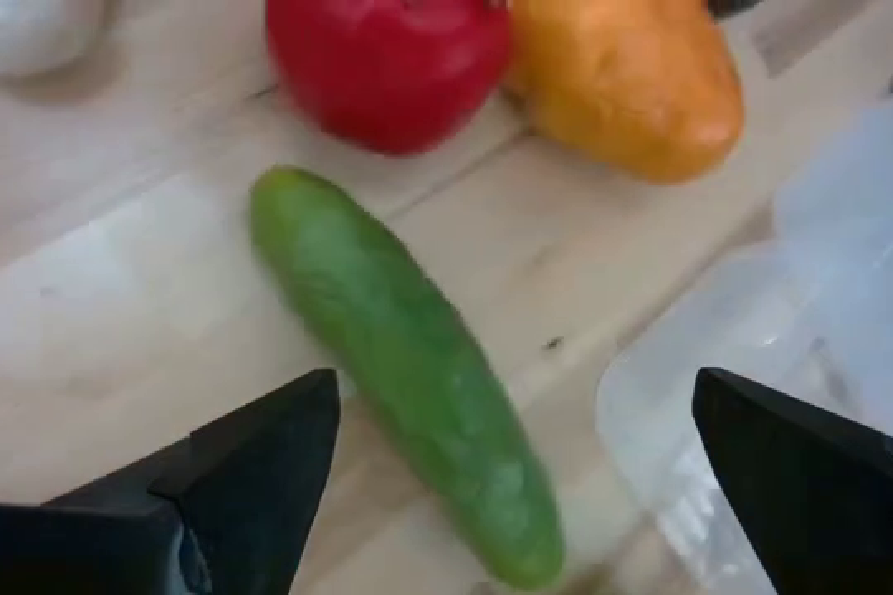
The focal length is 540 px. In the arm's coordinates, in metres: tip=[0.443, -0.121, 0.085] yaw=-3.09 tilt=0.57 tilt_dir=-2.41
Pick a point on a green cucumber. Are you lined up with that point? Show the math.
Green cucumber: at (405, 354)
Where the gripper would land: (426, 370)
Gap right in the picture ≈ -0.006 m
Gap up in the picture ≈ 0.004 m
Picture right, in the arm's axes = (cos(yaw), sin(yaw)) = (cos(-3.09), sin(-3.09)) = (-0.999, -0.052)
Picture up, in the arm's axes = (-sin(yaw), cos(yaw)) = (0.052, -0.999)
Move = gap right * picture right + gap up * picture up = -0.006 * (-0.999, -0.052) + 0.004 * (0.052, -0.999) = (0.006, -0.004) m
New position = tip + move = (0.443, -0.121) + (0.006, -0.004) = (0.449, -0.125) m
Distance to move = sqrt(0.006^2 + (-0.004)^2) = 0.007 m
Lined up (within 0.02 m)? 0.007 < 0.02, so yes
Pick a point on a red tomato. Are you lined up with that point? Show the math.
Red tomato: at (384, 65)
Where the gripper would land: (426, 370)
Gap right in the picture ≈ -0.017 m
Gap up in the picture ≈ 0.078 m
Picture right, in the arm's axes = (cos(yaw), sin(yaw)) = (cos(-3.09), sin(-3.09)) = (-0.999, -0.052)
Picture up, in the arm's axes = (-sin(yaw), cos(yaw)) = (0.052, -0.999)
Move = gap right * picture right + gap up * picture up = -0.017 * (-0.999, -0.052) + 0.078 * (0.052, -0.999) = (0.021, -0.077) m
New position = tip + move = (0.443, -0.121) + (0.021, -0.077) = (0.464, -0.198) m
Distance to move = sqrt(0.021^2 + (-0.077)^2) = 0.080 m
Lined up (within 0.02 m)? 0.080 >= 0.02, so no
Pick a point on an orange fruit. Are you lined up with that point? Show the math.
Orange fruit: at (629, 83)
Where the gripper would land: (426, 370)
Gap right in the picture ≈ 0.063 m
Gap up in the picture ≈ 0.088 m
Picture right, in the arm's axes = (cos(yaw), sin(yaw)) = (cos(-3.09), sin(-3.09)) = (-0.999, -0.052)
Picture up, in the arm's axes = (-sin(yaw), cos(yaw)) = (0.052, -0.999)
Move = gap right * picture right + gap up * picture up = 0.063 * (-0.999, -0.052) + 0.088 * (0.052, -0.999) = (-0.058, -0.091) m
New position = tip + move = (0.443, -0.121) + (-0.058, -0.091) = (0.385, -0.212) m
Distance to move = sqrt((-0.058)^2 + (-0.091)^2) = 0.108 m
Lined up (within 0.02 m)? 0.108 >= 0.02, so no
